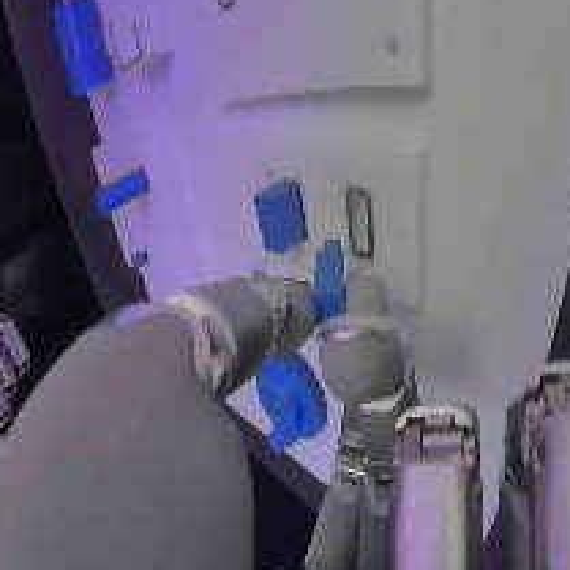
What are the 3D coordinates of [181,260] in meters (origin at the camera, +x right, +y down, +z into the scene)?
(-0.085, -0.018, 0.304)

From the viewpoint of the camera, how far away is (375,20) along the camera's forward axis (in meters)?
0.111

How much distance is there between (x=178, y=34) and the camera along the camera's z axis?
19.1 cm

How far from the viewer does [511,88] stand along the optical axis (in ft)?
0.311

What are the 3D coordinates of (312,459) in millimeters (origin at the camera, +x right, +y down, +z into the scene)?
(23, 115, 293)

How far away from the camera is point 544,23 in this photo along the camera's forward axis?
0.081m

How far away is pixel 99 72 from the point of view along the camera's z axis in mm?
262

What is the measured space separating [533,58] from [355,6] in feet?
0.186

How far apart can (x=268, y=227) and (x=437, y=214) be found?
0.071m

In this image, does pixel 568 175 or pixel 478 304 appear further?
pixel 478 304

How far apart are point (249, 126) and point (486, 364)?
0.139 m

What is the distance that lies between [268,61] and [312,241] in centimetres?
6.7

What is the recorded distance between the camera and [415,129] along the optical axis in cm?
12.3

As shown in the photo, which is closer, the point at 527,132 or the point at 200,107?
the point at 527,132

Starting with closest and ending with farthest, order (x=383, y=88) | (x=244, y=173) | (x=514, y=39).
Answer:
(x=514, y=39)
(x=383, y=88)
(x=244, y=173)

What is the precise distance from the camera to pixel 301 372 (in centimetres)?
22.7

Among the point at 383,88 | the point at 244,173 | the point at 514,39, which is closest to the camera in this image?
the point at 514,39

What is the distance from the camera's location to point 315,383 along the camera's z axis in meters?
0.228

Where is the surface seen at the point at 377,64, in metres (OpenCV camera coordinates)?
(0.030, -0.060, 0.117)

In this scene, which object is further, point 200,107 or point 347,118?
point 200,107

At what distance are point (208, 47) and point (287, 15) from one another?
5.8cm

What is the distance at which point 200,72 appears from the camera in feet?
0.628

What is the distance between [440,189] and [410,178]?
1.1 cm
